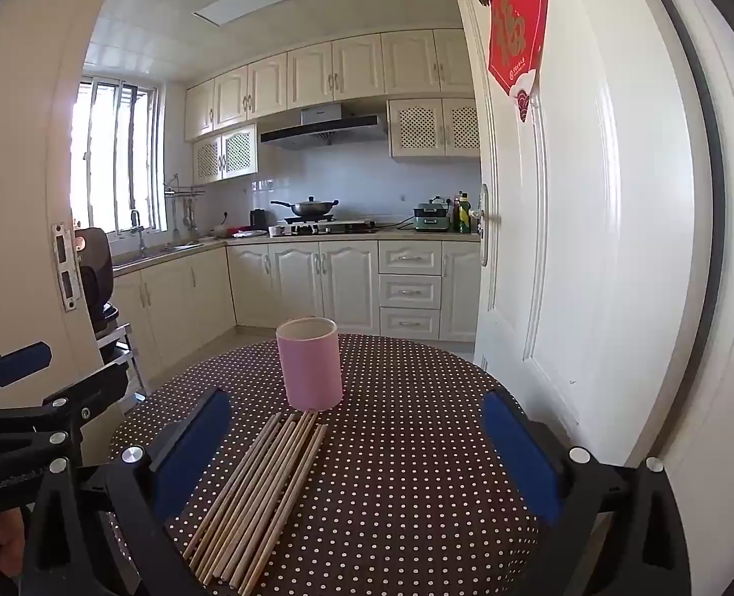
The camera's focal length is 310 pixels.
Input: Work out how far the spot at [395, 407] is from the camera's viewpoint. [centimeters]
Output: That's 39.2 cm.
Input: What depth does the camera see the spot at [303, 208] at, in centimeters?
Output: Close to 218.2 cm.
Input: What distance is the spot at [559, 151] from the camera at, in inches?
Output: Depth: 15.5 in.
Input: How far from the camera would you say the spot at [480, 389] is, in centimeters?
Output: It's 41.5 cm away.
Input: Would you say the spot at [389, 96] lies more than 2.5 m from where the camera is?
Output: no
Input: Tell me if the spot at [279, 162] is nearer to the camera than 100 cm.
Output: no
